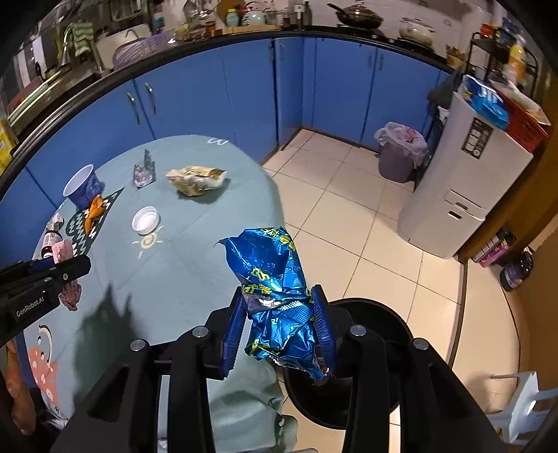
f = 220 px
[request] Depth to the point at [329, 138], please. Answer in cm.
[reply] 140.3 centimeters or so.
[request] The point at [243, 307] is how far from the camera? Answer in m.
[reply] Somewhere near 0.103 meters.
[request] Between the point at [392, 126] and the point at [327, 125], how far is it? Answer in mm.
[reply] About 494 millimeters.
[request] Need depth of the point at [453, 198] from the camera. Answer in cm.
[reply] Approximately 60.9 centimeters.
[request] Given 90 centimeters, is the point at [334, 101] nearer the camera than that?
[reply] Nope
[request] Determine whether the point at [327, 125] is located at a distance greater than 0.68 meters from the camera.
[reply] Yep
